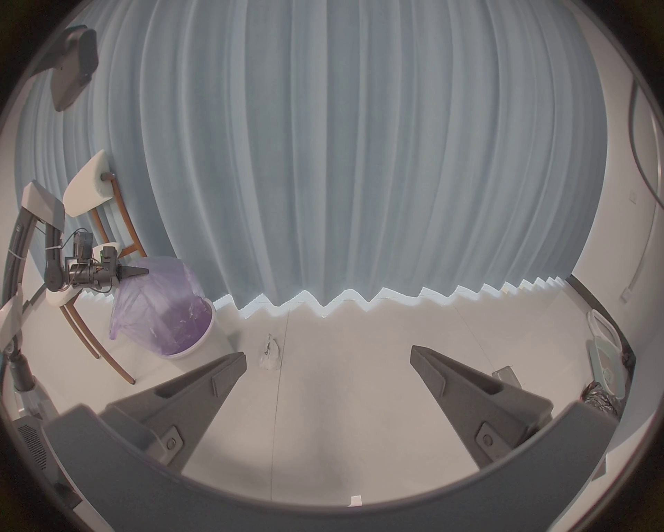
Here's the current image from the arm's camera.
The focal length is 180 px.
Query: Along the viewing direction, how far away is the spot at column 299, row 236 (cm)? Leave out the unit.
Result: 60.8
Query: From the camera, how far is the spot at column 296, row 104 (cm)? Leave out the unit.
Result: 37.7
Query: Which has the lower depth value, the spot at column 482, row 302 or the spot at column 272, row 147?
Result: spot at column 272, row 147
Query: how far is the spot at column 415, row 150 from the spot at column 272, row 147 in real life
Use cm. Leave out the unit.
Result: 41.2
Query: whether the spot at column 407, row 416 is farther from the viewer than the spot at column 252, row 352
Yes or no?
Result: no
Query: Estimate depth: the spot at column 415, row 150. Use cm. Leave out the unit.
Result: 43.5
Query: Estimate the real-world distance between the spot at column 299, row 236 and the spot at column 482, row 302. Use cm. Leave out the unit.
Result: 98.9
